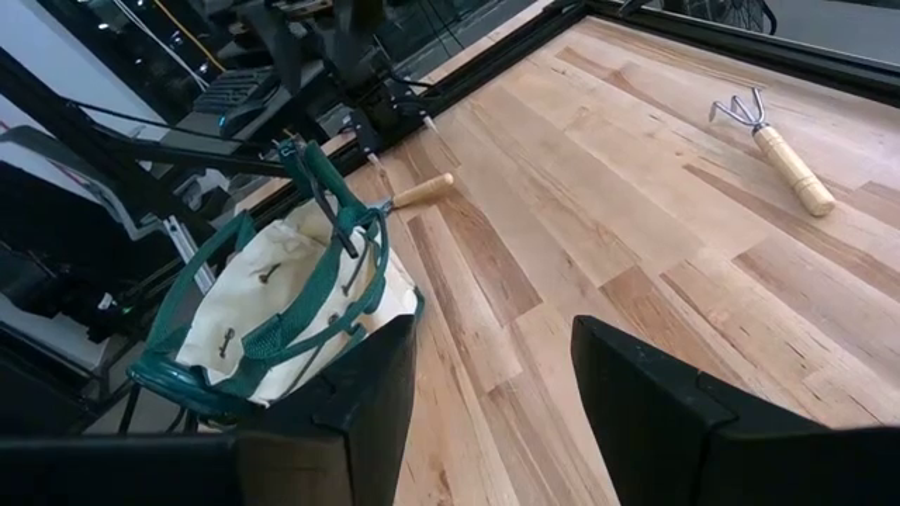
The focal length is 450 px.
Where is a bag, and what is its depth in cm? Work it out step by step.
Pixel: (298, 301)
Endpoints: (221, 392), (366, 206)
Apparent size = sqrt((366 - 221)^2 + (392 - 206)^2) = 236 px
Real size ≈ 16.3 cm
Depth = focal length * real size / apparent size = 450 * 16.3 / 236 = 31.1 cm
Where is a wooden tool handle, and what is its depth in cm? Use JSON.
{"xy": [817, 198], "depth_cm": 32.7}
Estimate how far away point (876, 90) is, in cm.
37.3
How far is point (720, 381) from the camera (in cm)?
7.1
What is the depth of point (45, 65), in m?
2.884
